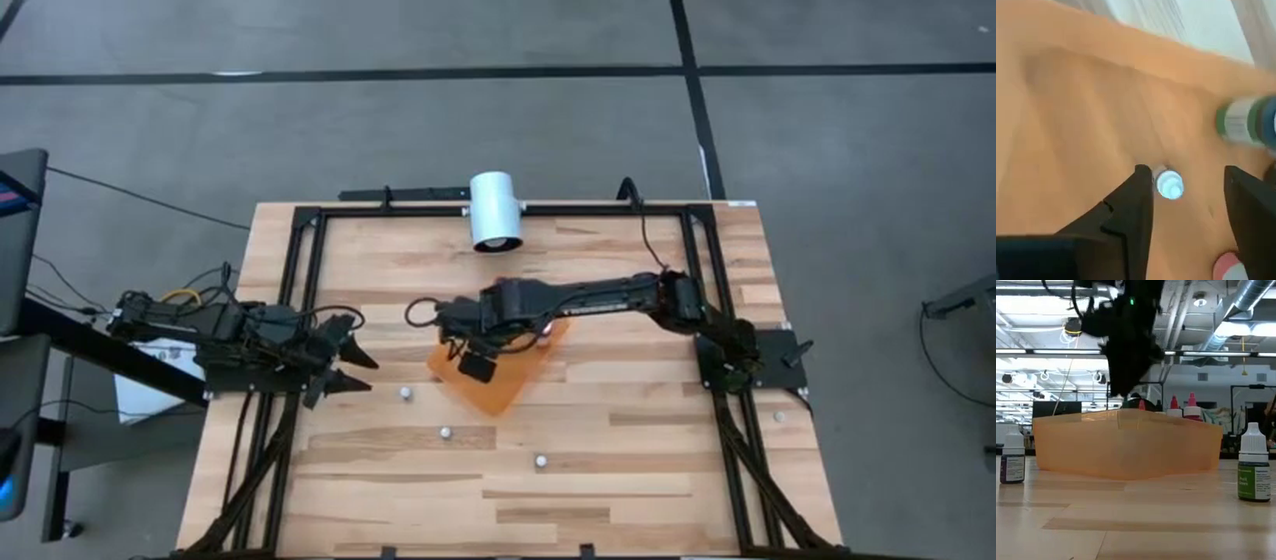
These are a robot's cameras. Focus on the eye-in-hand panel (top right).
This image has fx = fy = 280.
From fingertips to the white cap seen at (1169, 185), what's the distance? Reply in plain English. The straight-line distance between the gripper tips and the white cap seen at (1169, 185) is 7.3 cm.
